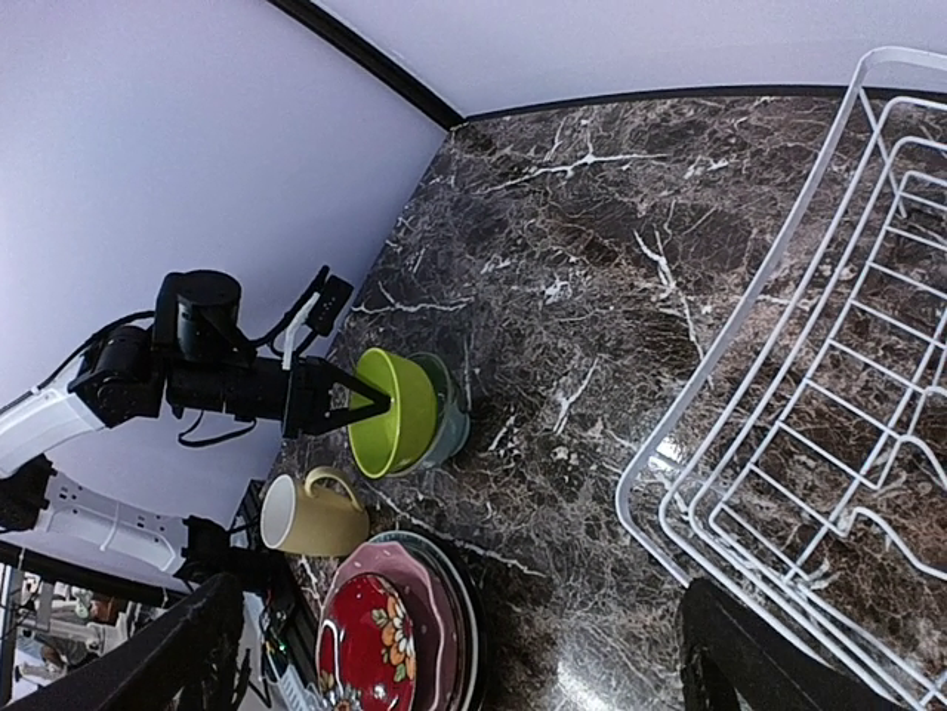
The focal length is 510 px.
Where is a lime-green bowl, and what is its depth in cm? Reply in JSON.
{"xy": [403, 440], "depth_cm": 41.2}
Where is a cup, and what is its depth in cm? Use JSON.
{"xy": [307, 519], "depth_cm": 47.3}
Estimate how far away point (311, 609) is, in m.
0.554
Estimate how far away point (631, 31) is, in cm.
42.8
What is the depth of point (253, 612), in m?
0.645
